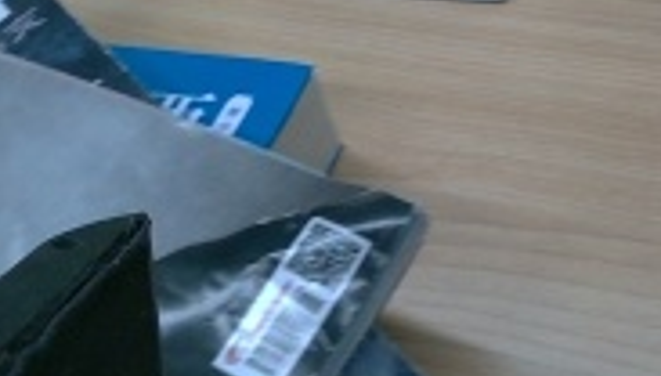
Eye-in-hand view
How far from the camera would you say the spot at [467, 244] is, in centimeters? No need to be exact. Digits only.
22
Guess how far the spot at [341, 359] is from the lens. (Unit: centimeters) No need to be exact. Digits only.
16
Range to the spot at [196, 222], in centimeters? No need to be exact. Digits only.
18
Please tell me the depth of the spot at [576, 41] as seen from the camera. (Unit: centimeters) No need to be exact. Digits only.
25
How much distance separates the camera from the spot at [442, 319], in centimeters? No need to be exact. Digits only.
21
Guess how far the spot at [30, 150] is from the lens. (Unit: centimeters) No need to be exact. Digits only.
22
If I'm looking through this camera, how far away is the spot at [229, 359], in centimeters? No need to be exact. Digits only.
16
